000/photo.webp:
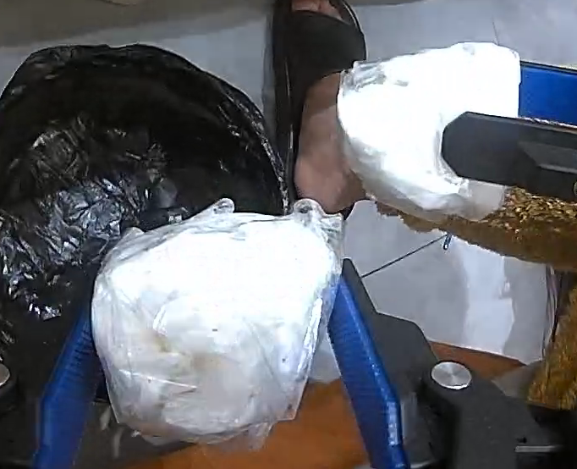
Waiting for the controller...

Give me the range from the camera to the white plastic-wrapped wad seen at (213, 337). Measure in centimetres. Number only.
8.2
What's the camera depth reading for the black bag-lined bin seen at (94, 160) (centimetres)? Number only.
44.6
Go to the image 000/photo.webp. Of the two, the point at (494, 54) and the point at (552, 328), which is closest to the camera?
point at (494, 54)
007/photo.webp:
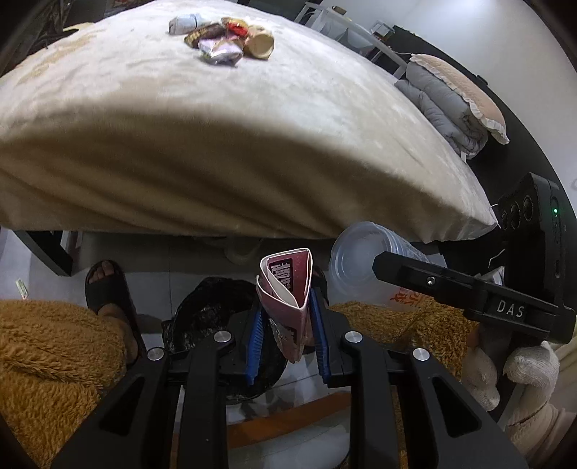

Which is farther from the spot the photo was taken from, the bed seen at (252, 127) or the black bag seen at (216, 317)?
black bag
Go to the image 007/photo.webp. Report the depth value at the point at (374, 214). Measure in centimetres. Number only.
33.6
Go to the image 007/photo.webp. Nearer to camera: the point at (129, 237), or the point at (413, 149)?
point at (413, 149)
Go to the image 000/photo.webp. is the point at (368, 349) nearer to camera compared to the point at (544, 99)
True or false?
True.
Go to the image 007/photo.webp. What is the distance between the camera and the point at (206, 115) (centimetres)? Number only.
14.0
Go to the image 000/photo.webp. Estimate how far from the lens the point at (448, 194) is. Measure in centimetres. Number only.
14.0
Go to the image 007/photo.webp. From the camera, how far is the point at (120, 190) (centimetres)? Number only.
16.8
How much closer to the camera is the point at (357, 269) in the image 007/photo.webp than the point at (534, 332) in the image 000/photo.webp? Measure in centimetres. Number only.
68.4
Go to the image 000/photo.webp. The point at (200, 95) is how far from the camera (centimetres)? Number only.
36.4
